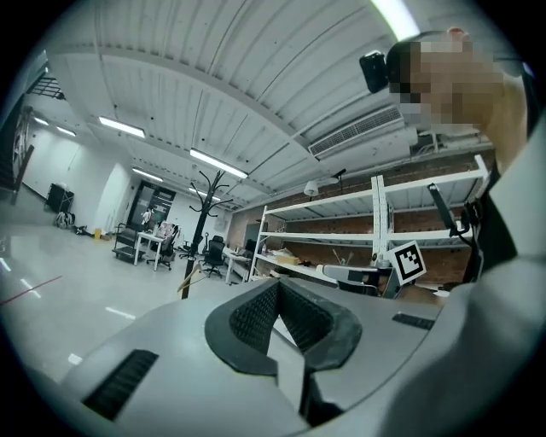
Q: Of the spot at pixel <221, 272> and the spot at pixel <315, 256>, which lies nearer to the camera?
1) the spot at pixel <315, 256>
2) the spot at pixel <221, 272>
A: 1
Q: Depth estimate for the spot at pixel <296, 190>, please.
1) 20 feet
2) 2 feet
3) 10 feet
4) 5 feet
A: 3
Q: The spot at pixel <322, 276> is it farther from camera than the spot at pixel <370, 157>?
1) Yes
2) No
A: 2
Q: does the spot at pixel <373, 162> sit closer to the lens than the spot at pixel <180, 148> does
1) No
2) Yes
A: 2
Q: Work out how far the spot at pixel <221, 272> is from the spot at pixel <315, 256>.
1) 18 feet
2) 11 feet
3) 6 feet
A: 2
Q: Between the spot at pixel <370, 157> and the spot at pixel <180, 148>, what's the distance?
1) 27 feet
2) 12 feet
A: 2
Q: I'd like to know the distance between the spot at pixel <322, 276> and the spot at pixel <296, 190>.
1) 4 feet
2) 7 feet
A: 2
